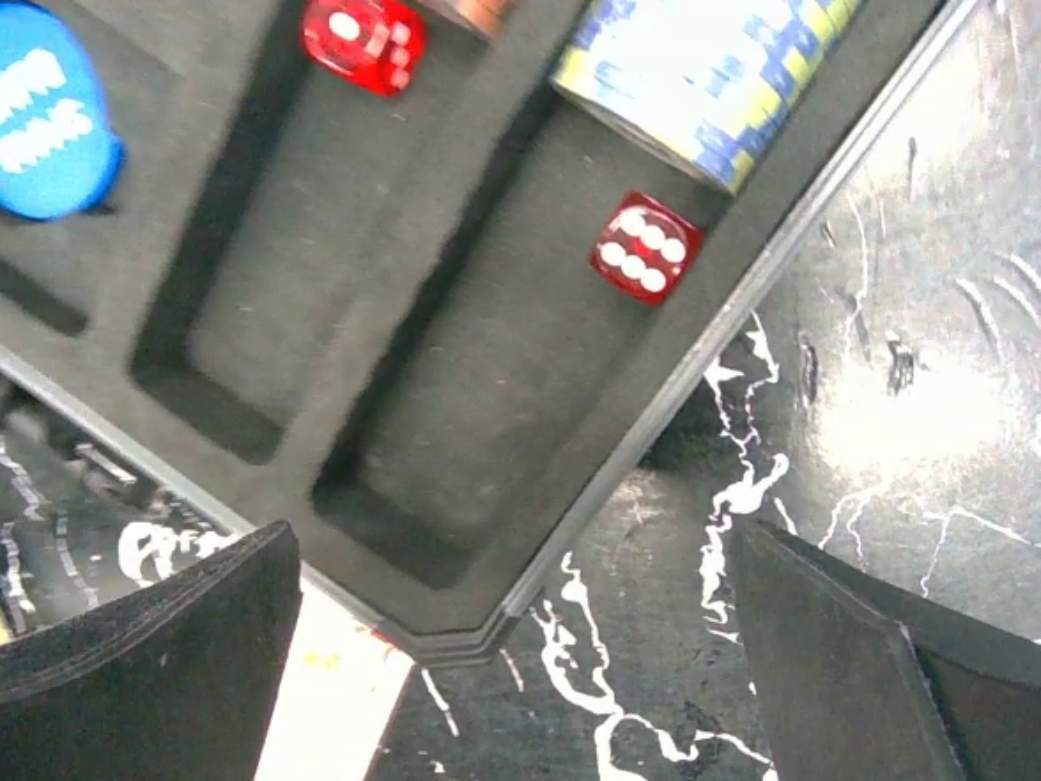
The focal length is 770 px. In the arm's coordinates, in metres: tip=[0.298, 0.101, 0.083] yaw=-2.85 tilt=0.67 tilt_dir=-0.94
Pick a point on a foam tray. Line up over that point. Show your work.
Foam tray: at (454, 402)
Spot straight below the gripper: (536, 501)
Offset right in the image ≈ -0.025 m
Offset up in the image ≈ 0.017 m
Image right, in the arm's axes = (cos(yaw), sin(yaw)) = (cos(-2.85), sin(-2.85)) = (-0.958, -0.287)
Image up, in the arm's axes = (-sin(yaw), cos(yaw)) = (0.287, -0.958)
Move = offset right * image right + offset up * image up = -0.025 * (-0.958, -0.287) + 0.017 * (0.287, -0.958) = (0.029, -0.009) m
Goal = tip + move = (0.298, 0.101) + (0.029, -0.009) = (0.327, 0.092) m
Distance to move = sqrt(0.029^2 + (-0.009)^2) = 0.030 m
Already lined up (within 0.02 m)? 0.030 >= 0.02, so no
